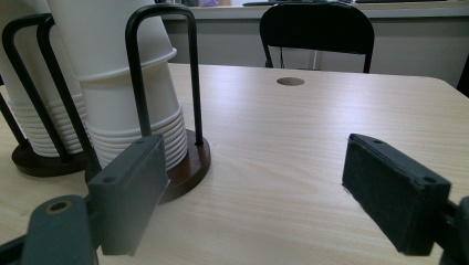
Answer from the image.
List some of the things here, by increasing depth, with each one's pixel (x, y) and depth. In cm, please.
- white paper cup: [92, 32]; 14.2 cm
- white paper cup: [110, 103]; 16.0 cm
- black chair: [330, 27]; 84.0 cm
- black chair: [462, 85]; 103.0 cm

